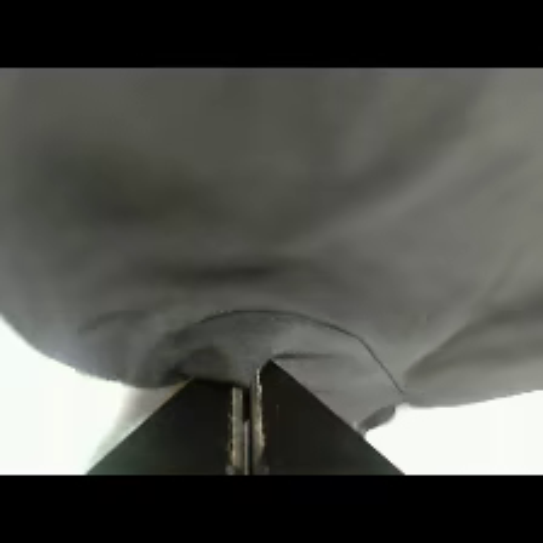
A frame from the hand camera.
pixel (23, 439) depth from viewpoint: 0.190 m
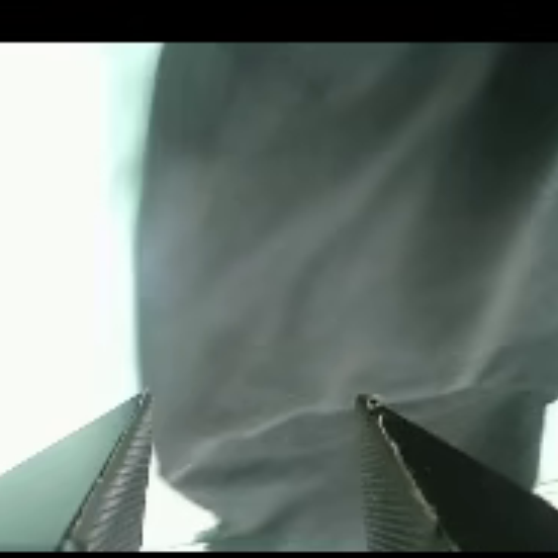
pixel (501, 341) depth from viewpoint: 0.270 m
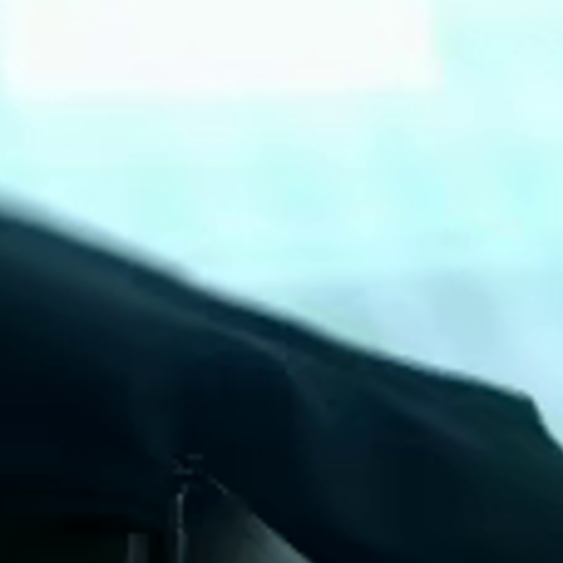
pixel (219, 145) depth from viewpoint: 0.587 m
